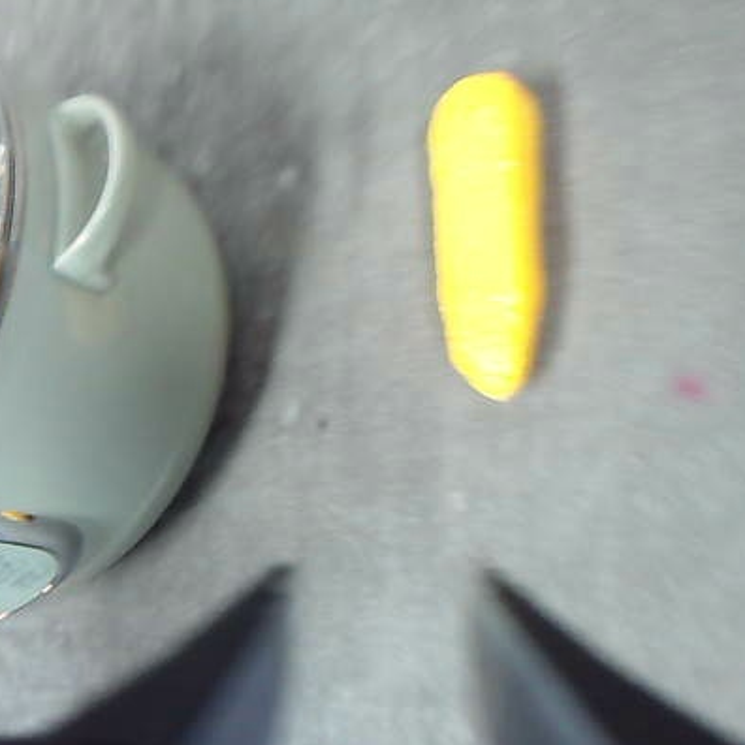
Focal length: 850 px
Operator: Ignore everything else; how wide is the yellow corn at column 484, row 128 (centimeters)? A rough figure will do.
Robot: Roughly 4 cm
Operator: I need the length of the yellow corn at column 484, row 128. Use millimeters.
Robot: Roughly 131 mm
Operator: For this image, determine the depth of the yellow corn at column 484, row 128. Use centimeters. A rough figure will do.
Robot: Roughly 34 cm
